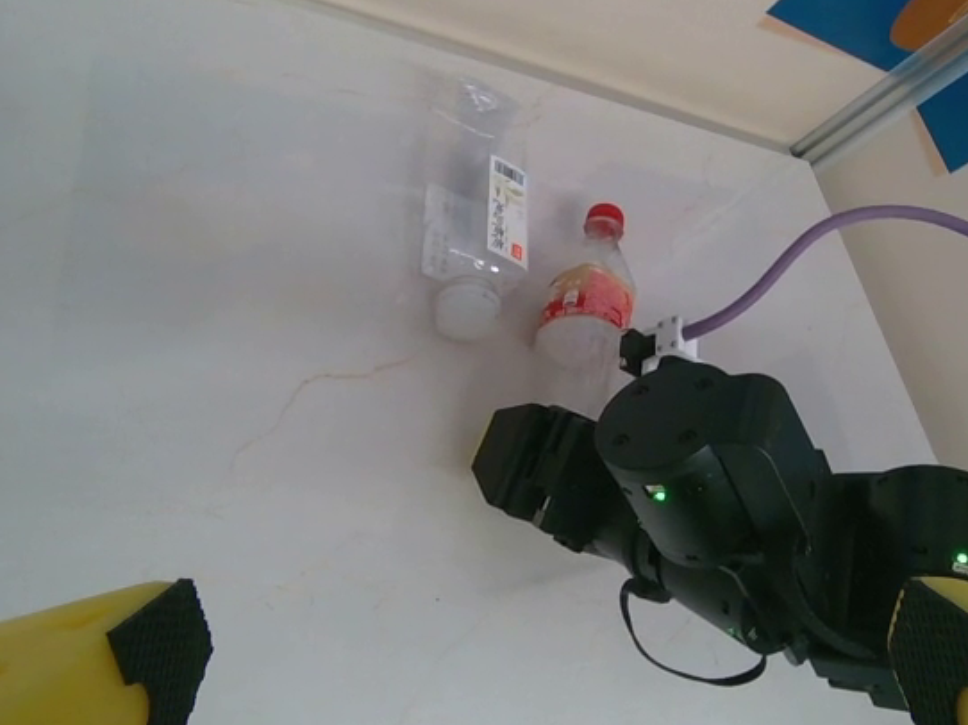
Along the line the hand is pointing, how far ahead of the fingertips does the reddish label seen at (586, 291) lie? Use a full sentence. -> The forward offset of the reddish label seen at (586, 291) from the gripper's fingertips along the approach axis is 37.7 cm.
Along the line the hand is pointing, how far ahead of the fingertips does the white cap lie? Use a full sentence. -> The forward offset of the white cap from the gripper's fingertips along the approach axis is 33.7 cm.
Please say if the white cap is on the left or right of the tool. Use a full sentence. -> The side of the gripper that the white cap is on is the left.
how far left or right do the fingers have to go to be in line with the reddish label seen at (586, 291)
Use a full sentence. -> Taken left-right from the claw, the reddish label seen at (586, 291) is located 3.2 cm right.
